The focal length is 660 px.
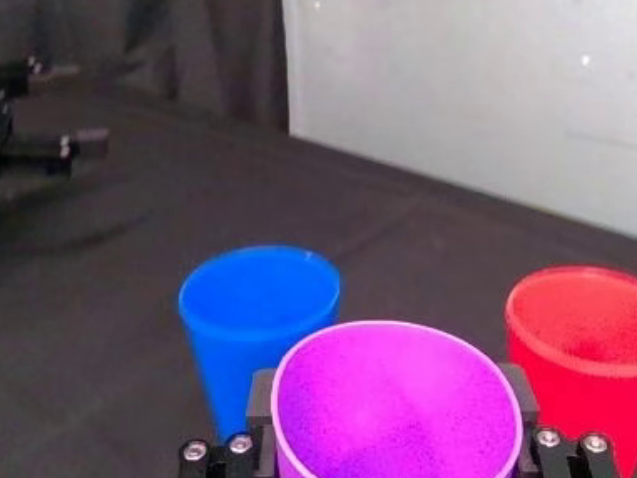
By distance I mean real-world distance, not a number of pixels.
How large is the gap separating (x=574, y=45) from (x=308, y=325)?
1.973 feet

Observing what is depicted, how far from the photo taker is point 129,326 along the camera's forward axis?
1.271 ft

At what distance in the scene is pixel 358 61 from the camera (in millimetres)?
922

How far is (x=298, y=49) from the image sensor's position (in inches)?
38.95

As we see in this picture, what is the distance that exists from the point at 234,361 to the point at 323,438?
67mm

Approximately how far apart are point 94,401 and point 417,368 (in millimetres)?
207

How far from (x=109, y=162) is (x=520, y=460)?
0.525 m

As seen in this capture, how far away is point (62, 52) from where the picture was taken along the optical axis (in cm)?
86.1

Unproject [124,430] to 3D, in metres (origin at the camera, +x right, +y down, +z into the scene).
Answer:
(-0.090, 0.088, 0.316)

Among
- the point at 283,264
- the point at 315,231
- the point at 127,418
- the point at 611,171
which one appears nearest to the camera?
the point at 283,264

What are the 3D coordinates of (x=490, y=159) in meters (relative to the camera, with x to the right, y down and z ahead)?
(0.223, -0.103, 0.840)

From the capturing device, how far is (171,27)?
0.928m

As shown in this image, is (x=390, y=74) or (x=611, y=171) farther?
(x=390, y=74)

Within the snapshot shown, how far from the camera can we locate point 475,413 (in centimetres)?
17.7

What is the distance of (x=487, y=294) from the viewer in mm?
400

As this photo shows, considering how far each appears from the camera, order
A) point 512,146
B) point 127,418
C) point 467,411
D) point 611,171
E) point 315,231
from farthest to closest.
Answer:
point 512,146, point 611,171, point 315,231, point 127,418, point 467,411

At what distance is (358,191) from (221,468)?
1.284 feet

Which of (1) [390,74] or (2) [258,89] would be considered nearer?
(1) [390,74]

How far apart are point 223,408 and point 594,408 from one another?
142mm

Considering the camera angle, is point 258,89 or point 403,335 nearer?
point 403,335

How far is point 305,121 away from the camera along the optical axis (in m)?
1.039

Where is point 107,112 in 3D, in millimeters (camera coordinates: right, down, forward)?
(-236, -142, 739)

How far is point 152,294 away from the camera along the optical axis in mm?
415
